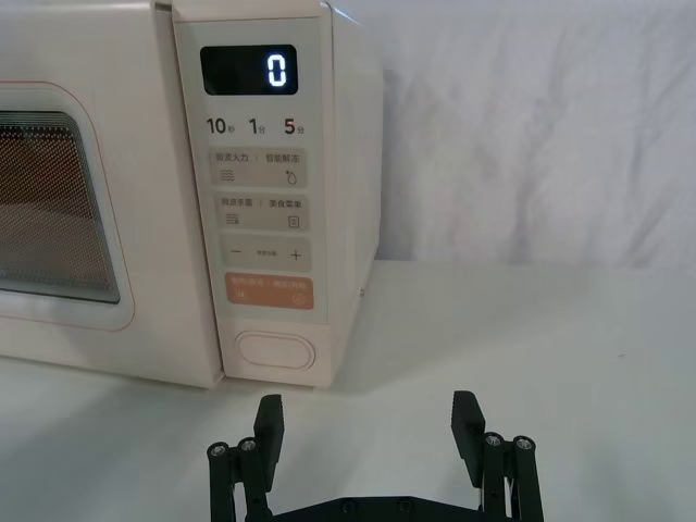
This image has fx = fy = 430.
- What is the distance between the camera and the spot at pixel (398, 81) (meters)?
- 0.530 meters
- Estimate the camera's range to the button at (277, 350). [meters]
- 0.297 meters
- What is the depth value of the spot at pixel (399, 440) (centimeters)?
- 27.8 centimeters
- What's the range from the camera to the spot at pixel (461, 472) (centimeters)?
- 25.6 centimeters
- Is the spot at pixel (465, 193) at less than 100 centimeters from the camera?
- Yes
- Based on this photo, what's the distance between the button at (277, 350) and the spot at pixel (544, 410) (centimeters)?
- 19.3 centimeters
